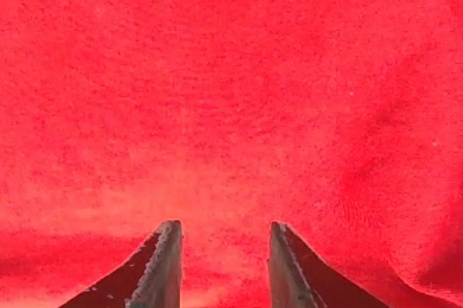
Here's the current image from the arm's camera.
In this image, the red cloth seen at (x=384, y=39) sits on the gripper's right.
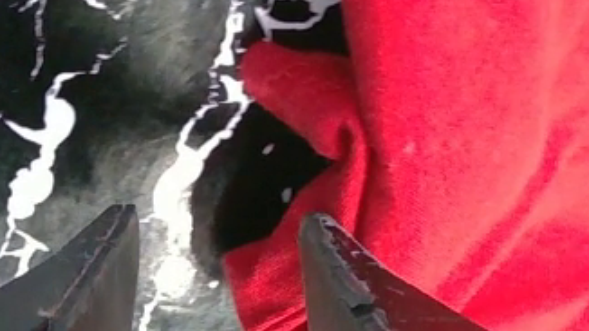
In this image, the red cloth seen at (x=524, y=114) sits on the gripper's right.
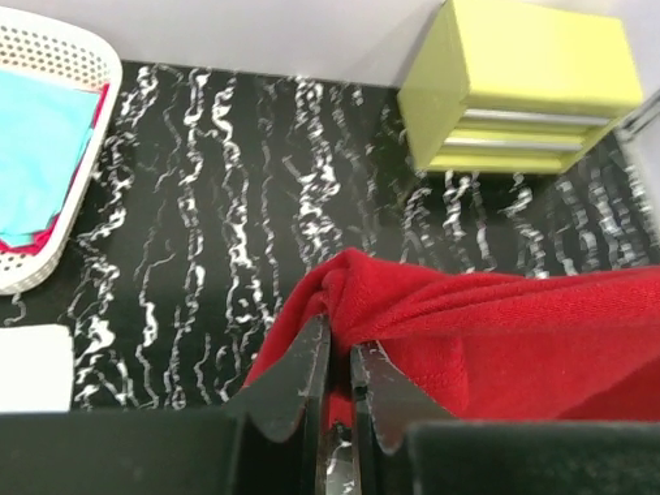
In this image, the red cloth seen at (x=628, y=315) sits on the gripper's right.
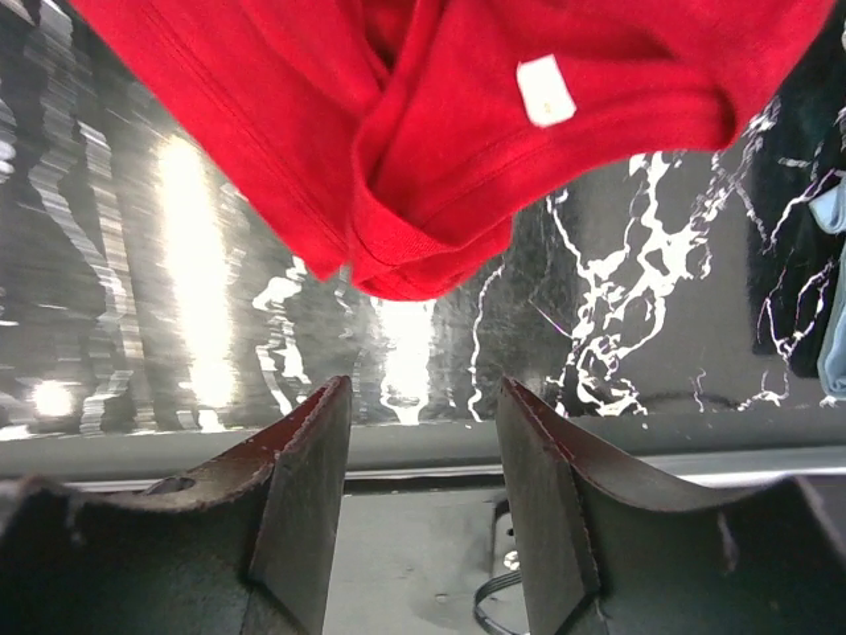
In this image, the red cloth seen at (x=368, y=125) sits on the gripper's left.
